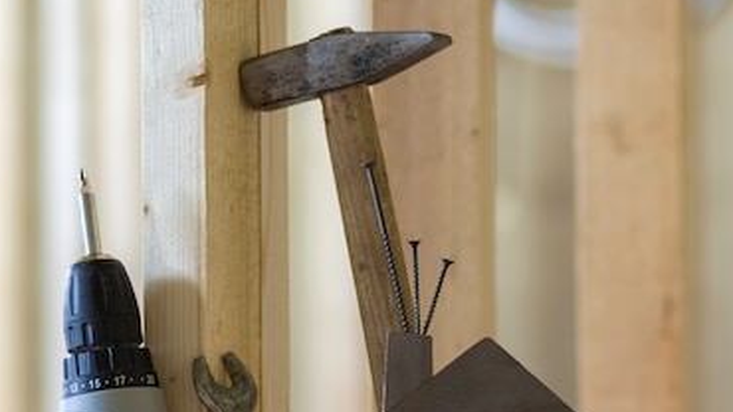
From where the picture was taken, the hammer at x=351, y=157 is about 1.5 metres away.
